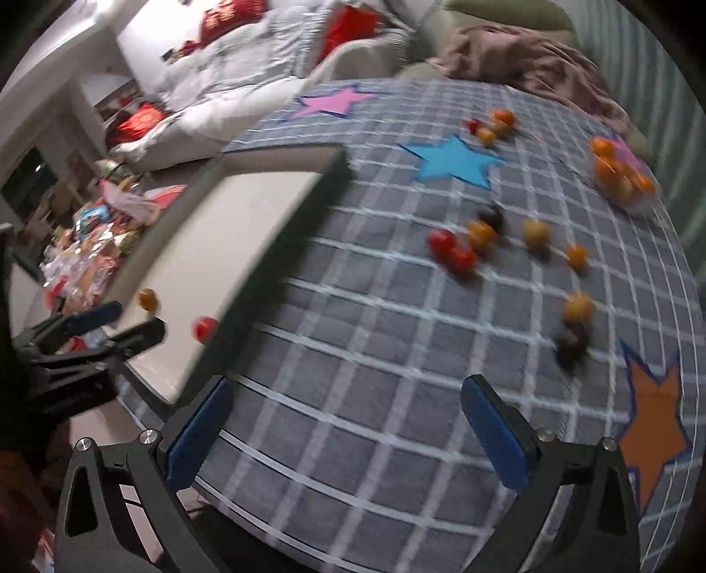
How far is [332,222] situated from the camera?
0.238 meters

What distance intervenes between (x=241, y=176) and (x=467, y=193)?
0.289 m

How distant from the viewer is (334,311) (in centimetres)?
19.4

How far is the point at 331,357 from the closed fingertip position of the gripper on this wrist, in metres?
0.049

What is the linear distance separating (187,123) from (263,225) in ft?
5.459

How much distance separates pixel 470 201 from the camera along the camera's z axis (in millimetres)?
223

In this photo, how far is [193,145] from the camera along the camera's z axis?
133.4cm

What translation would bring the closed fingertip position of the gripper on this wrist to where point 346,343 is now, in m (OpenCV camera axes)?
(-0.001, -0.008, 0.051)

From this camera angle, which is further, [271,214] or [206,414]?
[271,214]

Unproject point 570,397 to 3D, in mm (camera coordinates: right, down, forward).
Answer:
(146, 63, 124)

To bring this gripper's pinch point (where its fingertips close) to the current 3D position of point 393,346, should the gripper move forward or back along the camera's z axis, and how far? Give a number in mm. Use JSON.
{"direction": "forward", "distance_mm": 43}

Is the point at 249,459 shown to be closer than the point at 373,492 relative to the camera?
No

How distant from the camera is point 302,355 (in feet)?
0.596

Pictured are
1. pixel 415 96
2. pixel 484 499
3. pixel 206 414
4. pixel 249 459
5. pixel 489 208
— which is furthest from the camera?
pixel 415 96

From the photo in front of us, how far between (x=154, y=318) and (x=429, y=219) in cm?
22.8

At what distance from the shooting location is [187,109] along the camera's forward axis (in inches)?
51.98

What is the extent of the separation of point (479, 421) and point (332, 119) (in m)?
0.464

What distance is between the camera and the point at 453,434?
136mm

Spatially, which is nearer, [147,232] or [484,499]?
[484,499]

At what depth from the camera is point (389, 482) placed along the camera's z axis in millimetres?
129

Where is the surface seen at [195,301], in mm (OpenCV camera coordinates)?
(-141, 0, 227)

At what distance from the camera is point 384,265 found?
20.5cm

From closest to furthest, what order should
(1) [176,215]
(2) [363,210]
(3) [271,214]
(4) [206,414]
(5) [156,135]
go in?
(4) [206,414] < (2) [363,210] < (3) [271,214] < (1) [176,215] < (5) [156,135]

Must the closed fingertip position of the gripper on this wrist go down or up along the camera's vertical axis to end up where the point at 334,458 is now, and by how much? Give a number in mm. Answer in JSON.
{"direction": "down", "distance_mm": 57}

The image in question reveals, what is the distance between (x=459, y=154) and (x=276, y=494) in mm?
368

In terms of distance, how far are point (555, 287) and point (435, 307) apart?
10.3cm

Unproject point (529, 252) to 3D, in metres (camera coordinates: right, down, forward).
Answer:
(0.151, -0.040, 0.184)
